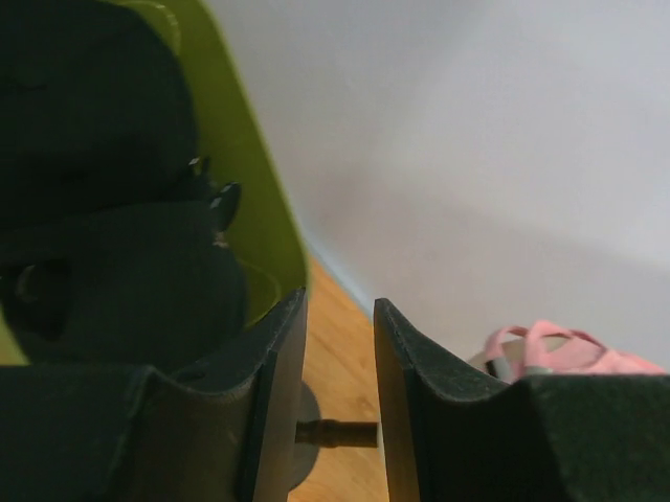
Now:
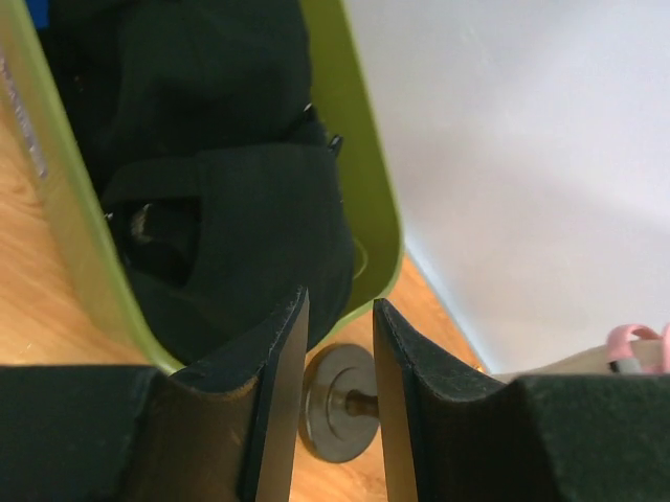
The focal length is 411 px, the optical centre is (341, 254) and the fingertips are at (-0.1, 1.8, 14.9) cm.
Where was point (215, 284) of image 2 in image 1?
[91, 335]
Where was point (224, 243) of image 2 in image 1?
[96, 297]
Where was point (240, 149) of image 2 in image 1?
[106, 212]
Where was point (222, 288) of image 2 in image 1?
[99, 338]
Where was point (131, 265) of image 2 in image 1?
[19, 324]
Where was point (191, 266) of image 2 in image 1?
[68, 320]
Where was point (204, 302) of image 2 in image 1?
[83, 353]
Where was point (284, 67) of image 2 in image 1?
[155, 132]
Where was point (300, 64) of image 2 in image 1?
[175, 127]
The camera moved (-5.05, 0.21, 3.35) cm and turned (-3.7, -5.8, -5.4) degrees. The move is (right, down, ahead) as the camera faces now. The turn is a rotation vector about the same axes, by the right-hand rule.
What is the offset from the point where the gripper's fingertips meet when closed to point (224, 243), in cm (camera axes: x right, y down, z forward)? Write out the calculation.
Same point in image 1: (96, 297)
Lens distortion: small
With the camera's turn undone = (96, 297) rotated by (3.7, 5.8, 5.4) degrees = (148, 249)
Shift in x = 148 − 224 = -76 px
Pixels from centre = 148 − 341 = -193 px
Depth = (focal length × move right − pixels from centre × move ahead) / shift = (411 × (-5.05) − (-193) × 3.35) / (-76) = (-2075.55 − (-646.55)) / (-76) = -1429 / (-76) = 18.8 cm
Right of the camera = (x − centre x) × depth / focal length = (224 − 341) × 18.8 / 411 = -5.4 cm
Down from the camera = (y − centre y) × depth / focal length = (243 − 254) × 18.8 / 411 = -0.5 cm
Offset = (right, down, depth) − fingertips = (-5.4, -0.5, 18.8) − (-0.1, 1.8, 14.9) = (-5.3, -2.3, 3.9) cm
Between the fingers? no
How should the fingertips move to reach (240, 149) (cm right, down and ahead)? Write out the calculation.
Same point in image 1: (106, 212)
Lens distortion: small
With the camera's turn undone = (106, 212) rotated by (3.7, 5.8, 5.4) degrees = (162, 169)
Shift in x = 162 − 240 = -78 px
Pixels from centre = 162 − 341 = -179 px
Depth = (focal length × move right − pixels from centre × move ahead) / shift = (411 × (-5.05) − (-179) × 3.35) / (-78) = (-2075.55 − (-599.65)) / (-78) = -1475.9 / (-78) = 18.9 cm
Right of the camera = (x − centre x) × depth / focal length = (240 − 341) × 18.9 / 411 = -4.6 cm
Down from the camera = (y − centre y) × depth / focal length = (149 − 254) × 18.9 / 411 = -4.8 cm
Offset = (right, down, depth) − fingertips = (-4.6, -4.8, 18.9) − (-0.1, 1.8, 14.9) = (-4.5, -6.6, 4.0) cm
Between the fingers? no
